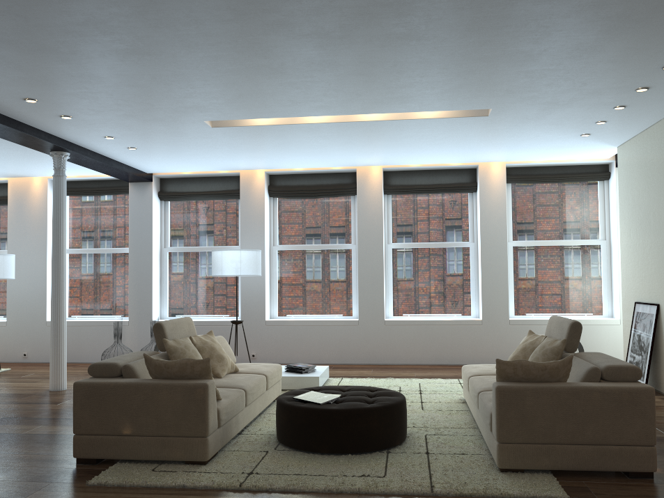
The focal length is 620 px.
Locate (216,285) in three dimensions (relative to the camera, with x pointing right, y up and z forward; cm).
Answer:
(-188, -59, 1004)

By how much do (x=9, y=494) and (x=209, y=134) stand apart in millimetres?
4446

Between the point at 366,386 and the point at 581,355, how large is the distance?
1.78 meters

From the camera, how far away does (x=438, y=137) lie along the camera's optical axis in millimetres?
7459

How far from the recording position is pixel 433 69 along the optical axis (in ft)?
16.5

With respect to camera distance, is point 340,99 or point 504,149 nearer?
point 340,99

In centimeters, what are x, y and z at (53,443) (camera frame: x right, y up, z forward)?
(-225, -157, 499)

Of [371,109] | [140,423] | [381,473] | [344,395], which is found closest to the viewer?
[381,473]

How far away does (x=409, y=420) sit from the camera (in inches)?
219

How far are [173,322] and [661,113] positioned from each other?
5.38 metres

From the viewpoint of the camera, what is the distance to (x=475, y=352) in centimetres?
917

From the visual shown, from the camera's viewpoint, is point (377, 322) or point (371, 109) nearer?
point (371, 109)

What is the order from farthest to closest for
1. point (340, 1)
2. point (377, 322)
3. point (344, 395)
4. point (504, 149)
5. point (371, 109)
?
point (377, 322), point (504, 149), point (371, 109), point (344, 395), point (340, 1)

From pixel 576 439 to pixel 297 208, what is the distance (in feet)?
21.8

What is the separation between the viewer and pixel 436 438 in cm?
493

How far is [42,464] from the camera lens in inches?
174

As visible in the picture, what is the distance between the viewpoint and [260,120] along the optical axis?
6.80 metres

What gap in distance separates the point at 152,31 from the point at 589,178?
7.23 m

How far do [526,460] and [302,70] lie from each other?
11.0 feet

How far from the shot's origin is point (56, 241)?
7.50 metres

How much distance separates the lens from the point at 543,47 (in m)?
4.57

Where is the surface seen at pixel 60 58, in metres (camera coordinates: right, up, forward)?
(-2.06, 1.45, 4.69)

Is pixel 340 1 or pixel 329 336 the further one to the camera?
pixel 329 336
